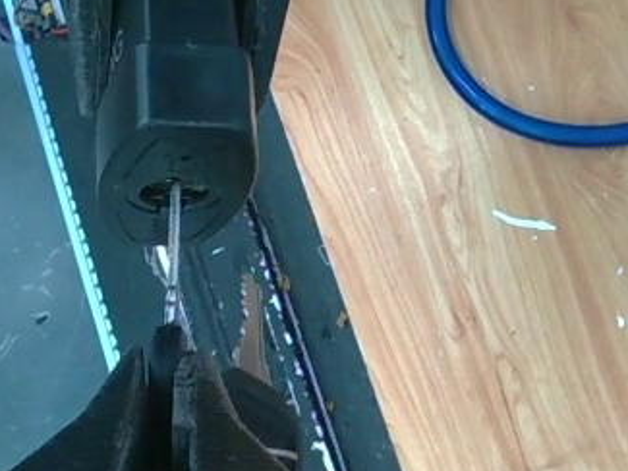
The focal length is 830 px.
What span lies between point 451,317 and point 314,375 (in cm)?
9.1

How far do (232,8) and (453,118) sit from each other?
354 millimetres

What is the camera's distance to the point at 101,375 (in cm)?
54.5

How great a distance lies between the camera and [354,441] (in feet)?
1.64

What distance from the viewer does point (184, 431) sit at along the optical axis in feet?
0.33

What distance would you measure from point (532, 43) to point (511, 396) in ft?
0.64

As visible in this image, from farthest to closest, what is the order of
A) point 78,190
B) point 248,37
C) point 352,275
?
point 78,190 > point 352,275 > point 248,37

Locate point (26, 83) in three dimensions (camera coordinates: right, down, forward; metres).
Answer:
(-0.207, -0.109, 0.578)

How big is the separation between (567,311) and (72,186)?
0.33m

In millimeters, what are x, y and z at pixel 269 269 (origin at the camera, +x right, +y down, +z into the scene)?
(-29, 21, 520)

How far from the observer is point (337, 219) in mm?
506

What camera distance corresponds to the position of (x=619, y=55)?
46.4 cm

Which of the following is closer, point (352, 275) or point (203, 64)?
point (203, 64)

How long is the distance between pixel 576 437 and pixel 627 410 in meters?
0.03

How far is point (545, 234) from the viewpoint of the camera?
18.50 inches

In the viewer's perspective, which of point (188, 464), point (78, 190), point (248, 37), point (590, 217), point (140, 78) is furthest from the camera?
point (78, 190)

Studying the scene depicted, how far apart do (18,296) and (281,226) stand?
20.0 cm

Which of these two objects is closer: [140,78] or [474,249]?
[140,78]

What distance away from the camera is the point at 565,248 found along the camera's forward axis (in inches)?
18.36

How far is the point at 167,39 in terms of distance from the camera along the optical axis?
0.14 m

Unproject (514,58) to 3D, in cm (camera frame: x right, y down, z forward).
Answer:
(10.9, -9.7, 48.0)

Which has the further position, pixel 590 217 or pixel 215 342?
pixel 215 342

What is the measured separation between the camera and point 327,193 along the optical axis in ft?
1.67
